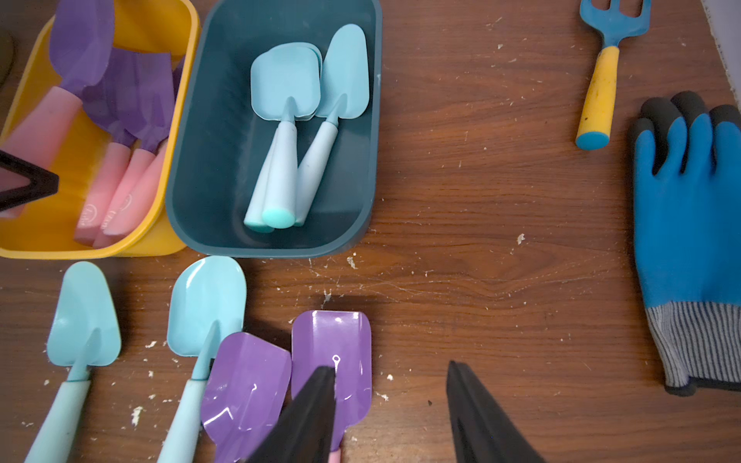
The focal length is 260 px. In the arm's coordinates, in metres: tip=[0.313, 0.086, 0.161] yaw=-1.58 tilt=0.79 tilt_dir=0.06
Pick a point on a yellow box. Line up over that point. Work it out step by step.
Yellow box: at (158, 26)
Spot straight below the gripper: (397, 350)
Gap right in the picture ≈ -0.250 m
Gap up in the picture ≈ 0.295 m
Picture right, in the arm's axes = (cos(yaw), sin(yaw)) = (cos(-1.58), sin(-1.58)) = (-0.009, -1.000)
Picture up, in the arm's axes = (-sin(yaw), cos(yaw)) = (1.000, -0.009)
Move = gap right × picture right + gap up × picture up = -0.250 × (-0.009, -1.000) + 0.295 × (1.000, -0.009) = (0.297, 0.247) m
New position = tip + move = (0.313, 0.086) + (0.297, 0.247) = (0.610, 0.333) m
Length of the move = √(0.297² + 0.247²) = 0.386 m
Lined up before the move (within 0.02 m)? 0.386 ≥ 0.02, so no
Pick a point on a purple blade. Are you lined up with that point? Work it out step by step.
Purple blade: at (330, 336)
Spot straight below the gripper: (397, 350)
Gap right in the picture ≈ -0.057 m
Gap up in the picture ≈ 0.010 m
Picture right, in the arm's axes = (cos(yaw), sin(yaw)) = (cos(-1.58), sin(-1.58)) = (-0.009, -1.000)
Picture up, in the arm's axes = (-sin(yaw), cos(yaw)) = (1.000, -0.009)
Move = gap right × picture right + gap up × picture up = -0.057 × (-0.009, -1.000) + 0.010 × (1.000, -0.009) = (0.011, 0.057) m
New position = tip + move = (0.313, 0.086) + (0.011, 0.057) = (0.324, 0.143) m
Length of the move = √(0.011² + 0.057²) = 0.058 m
Lined up (within 0.02 m)? 0.058 ≥ 0.02, so no
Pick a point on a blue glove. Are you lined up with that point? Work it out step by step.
Blue glove: at (685, 142)
Spot straight below the gripper: (397, 350)
Gap right in the picture ≈ 0.265 m
Gap up in the picture ≈ 0.171 m
Picture right, in the arm's axes = (cos(yaw), sin(yaw)) = (cos(-1.58), sin(-1.58)) = (-0.009, -1.000)
Picture up, in the arm's axes = (-sin(yaw), cos(yaw)) = (1.000, -0.009)
Move = gap right × picture right + gap up × picture up = 0.265 × (-0.009, -1.000) + 0.171 × (1.000, -0.009) = (0.169, -0.267) m
New position = tip + move = (0.313, 0.086) + (0.169, -0.267) = (0.482, -0.181) m
Length of the move = √(0.169² + (-0.267)²) = 0.316 m
Lined up (within 0.02 m)? 0.316 ≥ 0.02, so no
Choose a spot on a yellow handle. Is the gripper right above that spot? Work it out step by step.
Yellow handle: at (592, 136)
Spot straight below the gripper: (397, 350)
Gap right in the picture ≈ 0.186 m
Gap up in the picture ≈ 0.181 m
Picture right, in the arm's axes = (cos(yaw), sin(yaw)) = (cos(-1.58), sin(-1.58)) = (-0.009, -1.000)
Picture up, in the arm's axes = (-sin(yaw), cos(yaw)) = (1.000, -0.009)
Move = gap right × picture right + gap up × picture up = 0.186 × (-0.009, -1.000) + 0.181 × (1.000, -0.009) = (0.179, -0.188) m
New position = tip + move = (0.313, 0.086) + (0.179, -0.188) = (0.492, -0.102) m
Length of the move = √(0.179² + (-0.188)²) = 0.260 m
Lined up (within 0.02 m)? 0.260 ≥ 0.02, so no
